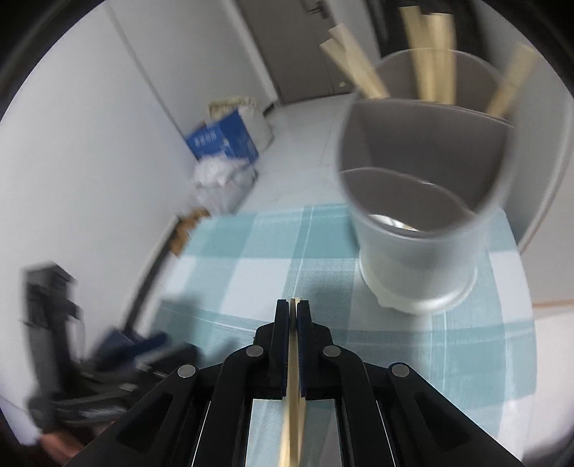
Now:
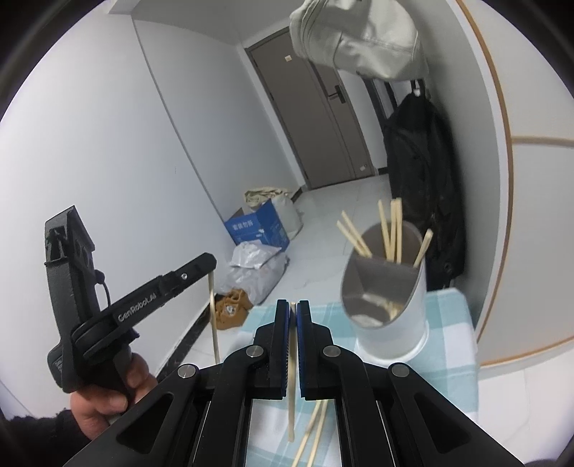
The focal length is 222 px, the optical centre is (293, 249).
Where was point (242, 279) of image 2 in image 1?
[205, 199]
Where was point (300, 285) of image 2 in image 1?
[271, 200]
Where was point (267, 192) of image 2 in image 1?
[234, 102]
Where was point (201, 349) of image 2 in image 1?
[164, 284]
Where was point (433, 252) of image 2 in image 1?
hidden
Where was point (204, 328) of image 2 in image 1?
[166, 259]
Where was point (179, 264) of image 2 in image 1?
[134, 189]
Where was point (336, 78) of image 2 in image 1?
out of view
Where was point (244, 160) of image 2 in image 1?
[209, 73]
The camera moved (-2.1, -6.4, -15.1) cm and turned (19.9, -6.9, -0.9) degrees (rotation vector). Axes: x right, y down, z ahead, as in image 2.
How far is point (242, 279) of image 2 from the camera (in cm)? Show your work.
In image 1: (205, 199)
Lens distortion: too large to triangulate
Depth ≈ 124.6 cm
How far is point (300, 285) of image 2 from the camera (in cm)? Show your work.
In image 1: (271, 200)
Lens distortion: small
Without the rotation = (271, 200) rotated by (-19.9, 6.9, 0.9) degrees = (298, 278)
Disparity in y = 278 − 285 = -7 px, too small to triangulate
Depth ≈ 119.4 cm
